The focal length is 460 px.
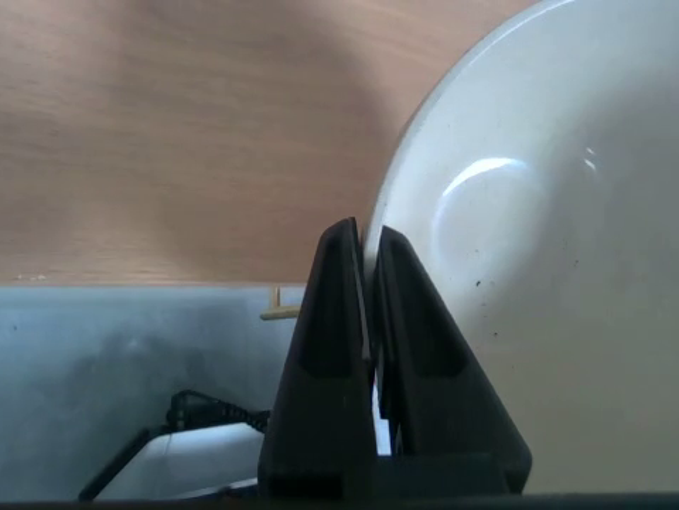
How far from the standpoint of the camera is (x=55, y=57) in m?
0.176

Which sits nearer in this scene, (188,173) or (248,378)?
(188,173)

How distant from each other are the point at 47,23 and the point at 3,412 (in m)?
0.804

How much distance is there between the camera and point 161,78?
0.195 m

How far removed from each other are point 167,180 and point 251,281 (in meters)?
0.055

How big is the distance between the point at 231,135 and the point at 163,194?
42 mm

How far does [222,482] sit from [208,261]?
61.4 cm

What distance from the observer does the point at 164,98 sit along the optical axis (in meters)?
0.195

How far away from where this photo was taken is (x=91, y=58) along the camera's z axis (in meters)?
0.183

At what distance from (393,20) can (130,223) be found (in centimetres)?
17.3

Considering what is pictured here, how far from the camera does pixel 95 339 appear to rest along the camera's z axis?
32.82 inches

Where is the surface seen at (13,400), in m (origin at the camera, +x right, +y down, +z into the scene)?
(-0.549, 0.244, 0.756)

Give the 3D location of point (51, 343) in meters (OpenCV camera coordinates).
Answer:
(-0.507, 0.156, 0.795)

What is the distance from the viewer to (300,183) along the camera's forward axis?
0.222 meters

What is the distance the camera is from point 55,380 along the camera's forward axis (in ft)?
2.597

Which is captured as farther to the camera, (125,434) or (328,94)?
(125,434)

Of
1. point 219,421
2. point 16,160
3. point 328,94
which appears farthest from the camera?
point 219,421

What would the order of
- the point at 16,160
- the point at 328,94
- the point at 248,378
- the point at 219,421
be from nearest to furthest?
the point at 16,160, the point at 328,94, the point at 219,421, the point at 248,378

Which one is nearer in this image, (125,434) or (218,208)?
(218,208)

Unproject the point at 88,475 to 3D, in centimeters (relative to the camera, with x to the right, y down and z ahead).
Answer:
(-44.6, 39.1, 80.0)

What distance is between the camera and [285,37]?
0.727 ft

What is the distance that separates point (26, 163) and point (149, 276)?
0.059 metres

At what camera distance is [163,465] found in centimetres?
65.2
